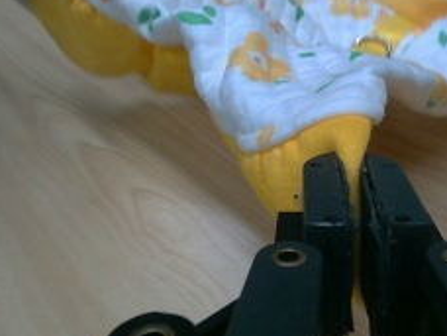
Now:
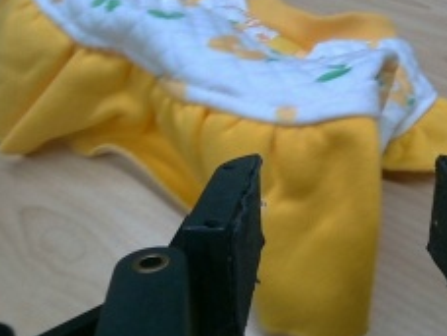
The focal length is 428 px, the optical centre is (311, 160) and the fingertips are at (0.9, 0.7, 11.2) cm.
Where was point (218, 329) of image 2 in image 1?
[335, 322]
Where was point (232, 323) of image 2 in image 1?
[345, 317]
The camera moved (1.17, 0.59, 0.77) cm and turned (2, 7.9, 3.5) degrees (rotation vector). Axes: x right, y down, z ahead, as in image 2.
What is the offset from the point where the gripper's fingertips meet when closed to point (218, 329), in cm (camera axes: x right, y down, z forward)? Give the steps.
In image 1: (335, 322)
Lens distortion: small
With the camera's turn undone = (335, 322) rotated by (-2, -7.9, -3.5) degrees = (286, 339)
Disparity in x = 286 - 218 = 68 px
Pixels from centre = 286 - 311 = -25 px
Depth = (focal length · move right - pixels from centre · move ahead) / disparity = (428 · 1.17 - (-25) · 0.77) / 68 = (500.76 - (-19.25)) / 68 = 520.01 / 68 = 7.6 cm
Right of the camera = (x - centre x) · depth / focal length = (218 - 311) · 7.6 / 428 = -1.7 cm
Down from the camera = (y - centre y) · depth / focal length = (329 - 160) · 7.6 / 428 = 3.0 cm
From the fingertips = (right, down, depth) - fingertips = (-1.7, 3.0, 7.6) - (0.9, 0.7, 11.2) = (-2.6, 2.3, -3.6) cm
Is that point where the fingertips would close? maybe
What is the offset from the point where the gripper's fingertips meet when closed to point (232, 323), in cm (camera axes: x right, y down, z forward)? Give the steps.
In image 1: (345, 317)
Lens distortion: small
With the camera's turn undone = (345, 317) rotated by (-2, -7.9, -3.5) degrees = (296, 333)
Disparity in x = 296 - 232 = 64 px
Pixels from centre = 296 - 311 = -15 px
Depth = (focal length · move right - pixels from centre · move ahead) / disparity = (428 · 1.17 - (-15) · 0.77) / 64 = (500.76 - (-11.55)) / 64 = 512.31 / 64 = 8.0 cm
Right of the camera = (x - centre x) · depth / focal length = (232 - 311) · 8.0 / 428 = -1.5 cm
Down from the camera = (y - centre y) · depth / focal length = (323 - 160) · 8.0 / 428 = 3.0 cm
From the fingertips = (right, down, depth) - fingertips = (-1.5, 3.0, 8.0) - (0.9, 0.7, 11.2) = (-2.4, 2.3, -3.2) cm
Is that point where the fingertips would close? maybe
